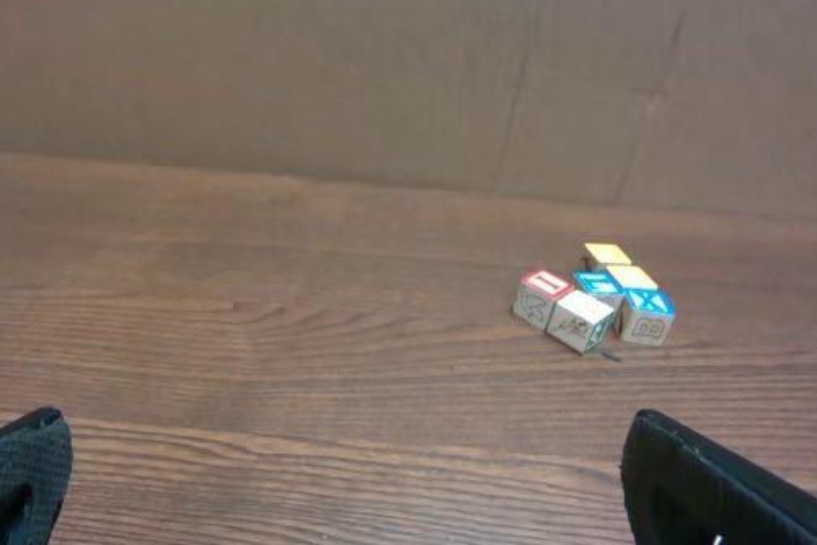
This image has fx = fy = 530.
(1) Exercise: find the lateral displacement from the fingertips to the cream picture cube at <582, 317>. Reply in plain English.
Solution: Lining my fingers up with the cream picture cube at <582, 317> takes a sideways move of 17 centimeters right.
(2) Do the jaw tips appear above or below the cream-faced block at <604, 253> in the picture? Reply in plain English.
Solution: In the picture, the jaw tips are below the cream-faced block at <604, 253>.
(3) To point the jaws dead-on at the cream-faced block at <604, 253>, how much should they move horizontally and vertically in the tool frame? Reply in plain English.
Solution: The in-plane displacement from the gripper axis to the cream-faced block at <604, 253> amounts to 22 centimeters right and 12 centimeters down.
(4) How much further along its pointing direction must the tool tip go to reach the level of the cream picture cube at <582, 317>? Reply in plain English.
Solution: Along the gripper's pointing direction, the cream picture cube at <582, 317> lies ahead of the fingertips by 24 centimeters.
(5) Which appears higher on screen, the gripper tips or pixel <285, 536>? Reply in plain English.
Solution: In the 2D image, the gripper tips appear higher than pixel <285, 536>.
